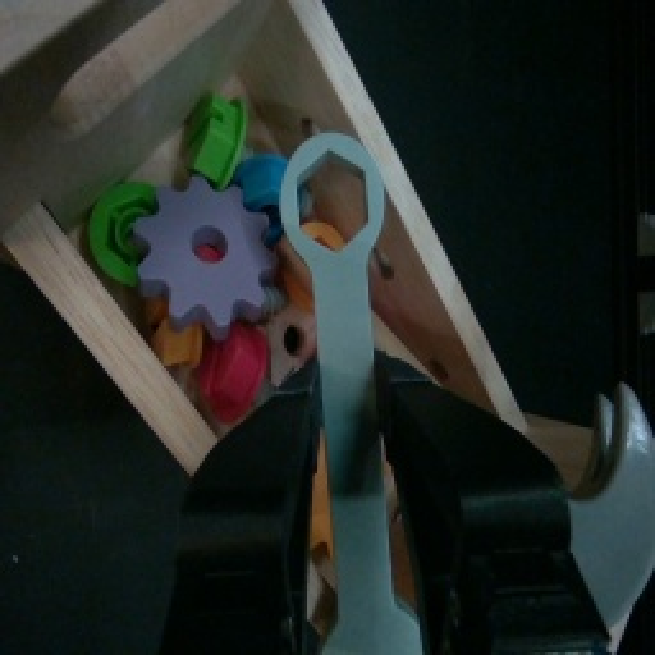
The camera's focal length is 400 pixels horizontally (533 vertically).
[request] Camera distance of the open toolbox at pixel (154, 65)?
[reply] 0.106 m.
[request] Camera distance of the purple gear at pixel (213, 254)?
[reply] 0.167 m.
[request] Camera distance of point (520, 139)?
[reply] 0.291 m.
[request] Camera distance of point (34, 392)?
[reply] 0.165 m.
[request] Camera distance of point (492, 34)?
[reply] 0.278 m.
